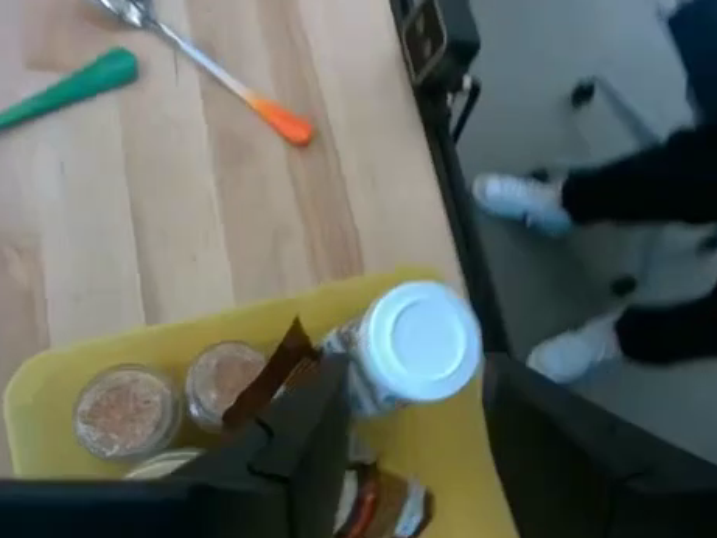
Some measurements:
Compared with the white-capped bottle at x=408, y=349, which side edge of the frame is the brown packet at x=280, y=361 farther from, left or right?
Right.
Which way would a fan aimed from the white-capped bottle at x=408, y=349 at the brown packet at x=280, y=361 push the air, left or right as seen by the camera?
Left.
